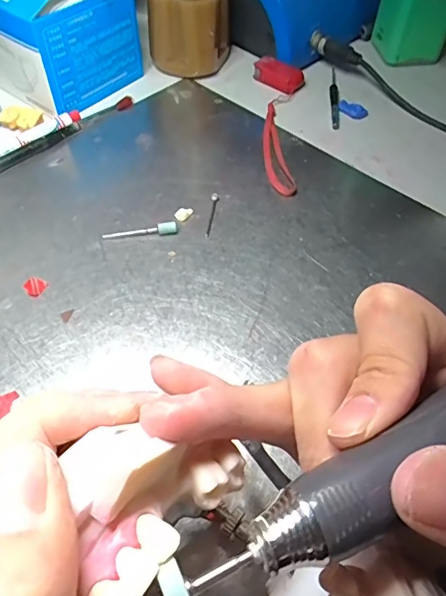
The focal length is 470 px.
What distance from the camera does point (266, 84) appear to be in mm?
432

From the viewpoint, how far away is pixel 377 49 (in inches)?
18.60

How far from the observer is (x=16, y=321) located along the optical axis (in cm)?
27.2

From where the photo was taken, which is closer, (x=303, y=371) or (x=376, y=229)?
(x=303, y=371)

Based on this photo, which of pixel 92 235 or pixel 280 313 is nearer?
pixel 280 313

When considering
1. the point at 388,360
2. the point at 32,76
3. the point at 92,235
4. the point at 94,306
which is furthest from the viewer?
the point at 32,76

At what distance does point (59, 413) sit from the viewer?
11.3cm

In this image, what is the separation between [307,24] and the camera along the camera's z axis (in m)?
0.430

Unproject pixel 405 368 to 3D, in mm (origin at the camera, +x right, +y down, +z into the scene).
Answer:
(48, 18, 123)

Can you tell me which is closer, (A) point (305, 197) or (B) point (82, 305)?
(B) point (82, 305)

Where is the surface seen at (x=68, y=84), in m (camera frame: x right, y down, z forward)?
(-0.125, -0.173, 0.384)

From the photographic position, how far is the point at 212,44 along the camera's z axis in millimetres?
426

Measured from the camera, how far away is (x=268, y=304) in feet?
0.930

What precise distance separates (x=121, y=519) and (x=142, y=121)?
359mm

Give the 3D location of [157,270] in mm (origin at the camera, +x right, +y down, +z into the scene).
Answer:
(-41, -17, 297)

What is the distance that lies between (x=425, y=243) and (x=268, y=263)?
0.107 metres

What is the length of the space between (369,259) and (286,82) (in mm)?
204

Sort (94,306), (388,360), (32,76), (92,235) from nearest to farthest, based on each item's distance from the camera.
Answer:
(388,360) < (94,306) < (92,235) < (32,76)

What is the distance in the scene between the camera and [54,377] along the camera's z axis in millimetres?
249

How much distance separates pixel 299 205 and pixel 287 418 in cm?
22.4

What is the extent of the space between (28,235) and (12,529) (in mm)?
259

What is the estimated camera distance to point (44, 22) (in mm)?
342

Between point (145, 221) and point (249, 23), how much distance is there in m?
0.252
